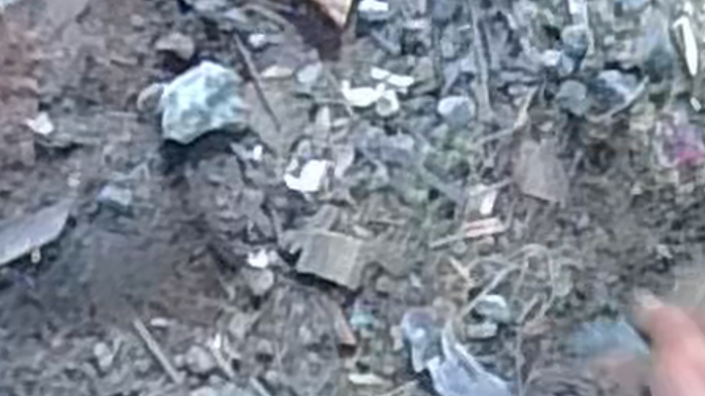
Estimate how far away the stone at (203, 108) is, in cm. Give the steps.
Endpoints: (157, 105), (248, 105)
Physical span ≈ 6.3 cm
Apparent span = 248 - 157 = 91 px
Focal length ≈ 1160 px
Depth = focal length · physical span / apparent span = 1160 · 6.3 / 91 = 80.3 cm
